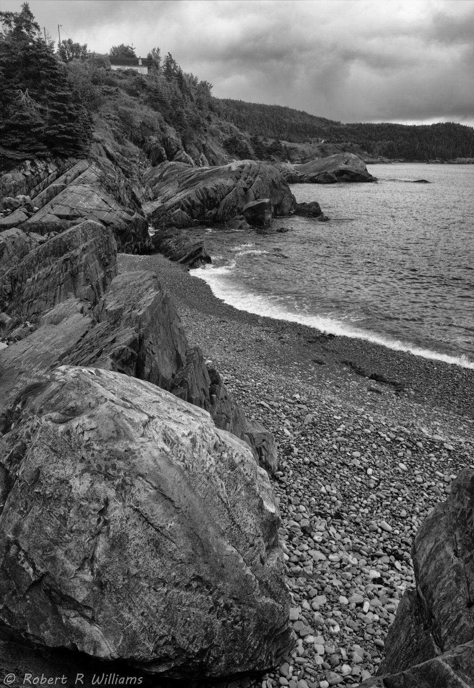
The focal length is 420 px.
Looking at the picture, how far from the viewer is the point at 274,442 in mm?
12297

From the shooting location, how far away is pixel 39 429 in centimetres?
588

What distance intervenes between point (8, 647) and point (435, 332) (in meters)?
25.0

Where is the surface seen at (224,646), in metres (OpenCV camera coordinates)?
(-0.19, 4.35, 6.02)

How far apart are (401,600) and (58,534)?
5.39 m

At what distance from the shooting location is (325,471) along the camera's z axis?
1204 centimetres

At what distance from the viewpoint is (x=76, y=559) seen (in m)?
5.39

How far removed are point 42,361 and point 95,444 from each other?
6548 mm

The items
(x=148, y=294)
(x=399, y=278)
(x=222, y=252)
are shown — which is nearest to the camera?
(x=148, y=294)

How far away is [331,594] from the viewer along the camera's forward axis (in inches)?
328

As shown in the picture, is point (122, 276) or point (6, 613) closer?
point (6, 613)

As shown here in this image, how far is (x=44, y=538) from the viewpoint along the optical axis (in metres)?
5.46

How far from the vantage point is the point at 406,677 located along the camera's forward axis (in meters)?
4.80

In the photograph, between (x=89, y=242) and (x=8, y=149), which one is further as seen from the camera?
(x=8, y=149)

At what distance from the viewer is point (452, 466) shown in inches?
511

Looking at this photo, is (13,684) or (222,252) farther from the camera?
(222,252)

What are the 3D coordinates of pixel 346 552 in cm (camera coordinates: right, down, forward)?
(251, 476, 956)

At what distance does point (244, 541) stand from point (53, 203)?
113 ft

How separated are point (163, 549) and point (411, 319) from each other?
81.9 feet

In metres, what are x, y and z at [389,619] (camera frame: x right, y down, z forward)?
(2.87, 5.18, 7.86)

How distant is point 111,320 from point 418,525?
32.3 feet

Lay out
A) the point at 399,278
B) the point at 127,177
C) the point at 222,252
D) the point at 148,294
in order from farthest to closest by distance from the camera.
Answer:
the point at 127,177 > the point at 222,252 > the point at 399,278 > the point at 148,294

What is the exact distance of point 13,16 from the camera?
186 feet
